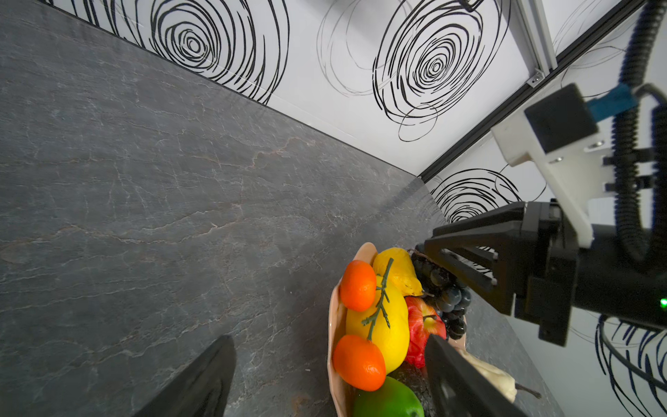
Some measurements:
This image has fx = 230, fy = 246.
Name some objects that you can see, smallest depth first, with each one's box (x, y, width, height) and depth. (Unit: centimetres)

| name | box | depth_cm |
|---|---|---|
| pink fruit bowl | [327, 243, 139, 174] | 18.6 |
| yellow lemon | [346, 276, 64, 98] | 20.9 |
| red apple | [405, 296, 42, 72] | 25.5 |
| yellow lemon | [373, 247, 50, 49] | 26.1 |

